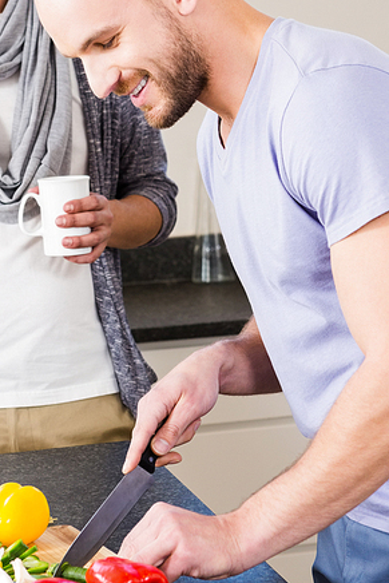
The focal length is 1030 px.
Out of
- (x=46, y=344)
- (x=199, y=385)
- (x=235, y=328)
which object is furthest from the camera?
(x=235, y=328)

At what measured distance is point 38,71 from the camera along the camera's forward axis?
1.82 metres

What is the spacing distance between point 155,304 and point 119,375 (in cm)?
75

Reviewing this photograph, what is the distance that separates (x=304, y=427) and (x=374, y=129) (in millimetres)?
429

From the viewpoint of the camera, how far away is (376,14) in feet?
9.36

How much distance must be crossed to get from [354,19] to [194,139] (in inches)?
22.1

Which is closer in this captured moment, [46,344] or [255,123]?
[255,123]

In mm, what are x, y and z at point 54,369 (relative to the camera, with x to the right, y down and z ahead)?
(-245, 137, 1792)

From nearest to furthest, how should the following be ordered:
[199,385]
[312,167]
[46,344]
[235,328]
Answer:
[312,167] → [199,385] → [46,344] → [235,328]

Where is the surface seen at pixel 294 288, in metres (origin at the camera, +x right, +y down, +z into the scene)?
(0.11, 0.00, 1.14)

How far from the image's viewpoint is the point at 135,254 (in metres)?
2.77

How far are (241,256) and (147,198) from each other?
29.1 inches

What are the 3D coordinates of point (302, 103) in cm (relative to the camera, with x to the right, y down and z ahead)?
(11, -18, 101)

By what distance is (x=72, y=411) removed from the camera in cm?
181

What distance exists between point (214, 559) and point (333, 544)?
34cm

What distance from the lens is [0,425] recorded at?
1.77 metres

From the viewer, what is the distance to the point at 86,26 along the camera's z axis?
1099 millimetres

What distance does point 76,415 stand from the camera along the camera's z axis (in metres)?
1.81

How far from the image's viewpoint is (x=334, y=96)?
3.22 ft

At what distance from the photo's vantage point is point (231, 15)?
1142 mm

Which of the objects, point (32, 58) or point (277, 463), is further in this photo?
point (277, 463)

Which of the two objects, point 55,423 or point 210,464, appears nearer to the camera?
point 55,423

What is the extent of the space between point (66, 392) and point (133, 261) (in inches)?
39.8
